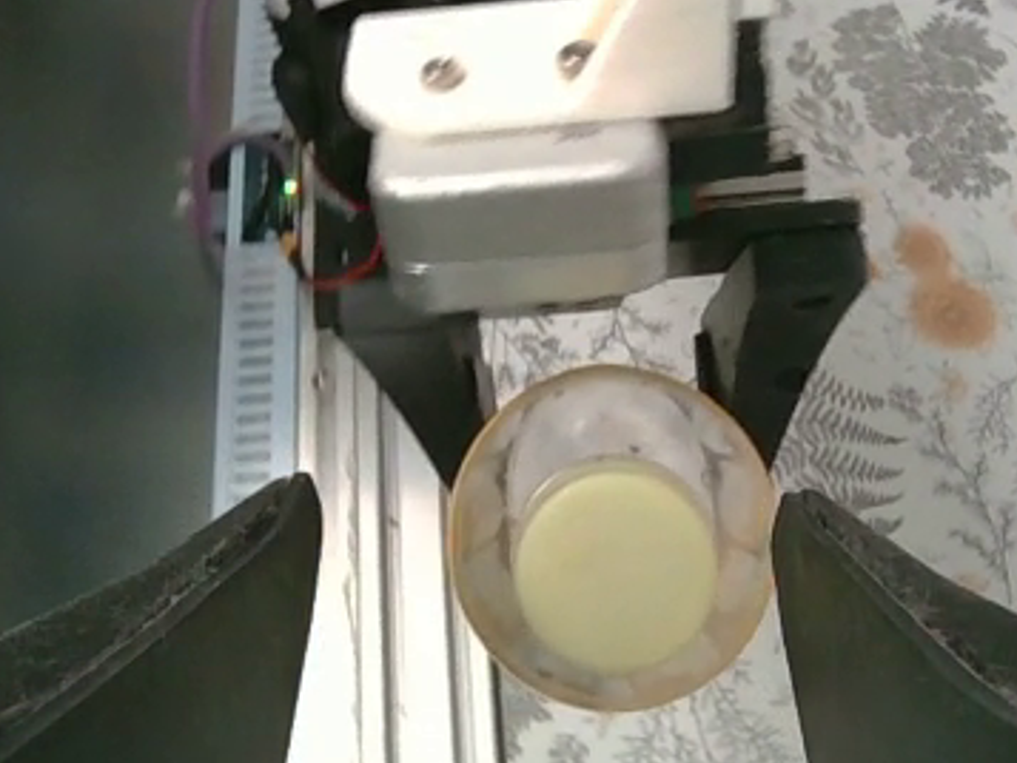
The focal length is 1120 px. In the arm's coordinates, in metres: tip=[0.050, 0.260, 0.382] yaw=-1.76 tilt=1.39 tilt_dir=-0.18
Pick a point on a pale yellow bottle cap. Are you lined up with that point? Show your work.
Pale yellow bottle cap: at (613, 565)
Where the gripper would land if it went straight down: (546, 541)
Gap right in the picture ≈ 0.010 m
Gap up in the picture ≈ -0.002 m
Picture right, in the arm's axes = (cos(yaw), sin(yaw)) = (cos(-1.76), sin(-1.76)) = (-0.188, -0.982)
Picture up, in the arm's axes = (-sin(yaw), cos(yaw)) = (0.982, -0.188)
Move = gap right × picture right + gap up × picture up = 0.010 × (-0.188, -0.982) + (-0.002) × (0.982, -0.188) = (-0.004, -0.009) m
New position = tip + move = (0.050, 0.260) + (-0.004, -0.009) = (0.046, 0.251) m
Distance to move = √((-0.004)² + (-0.009)²) = 0.010 m
Lined up (within 0.02 m)? 0.010 < 0.02, so yes
